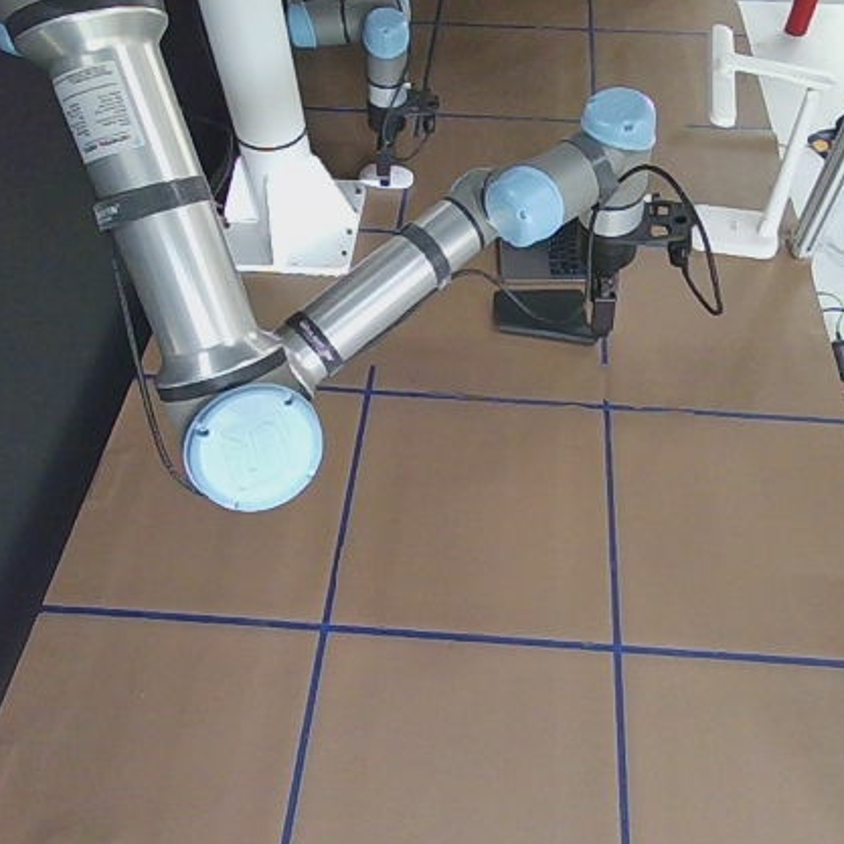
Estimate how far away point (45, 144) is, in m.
1.10
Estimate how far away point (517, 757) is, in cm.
92.8
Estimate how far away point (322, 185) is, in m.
1.39
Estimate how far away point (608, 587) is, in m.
1.06
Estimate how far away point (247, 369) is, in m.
0.63
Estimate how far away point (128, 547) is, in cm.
109.3
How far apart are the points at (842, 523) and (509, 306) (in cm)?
64.8
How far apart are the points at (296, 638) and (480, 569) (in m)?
0.27
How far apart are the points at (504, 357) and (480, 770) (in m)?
0.66
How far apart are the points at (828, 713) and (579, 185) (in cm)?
73.4
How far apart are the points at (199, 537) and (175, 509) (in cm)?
6.6
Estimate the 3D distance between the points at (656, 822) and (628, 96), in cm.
82.3
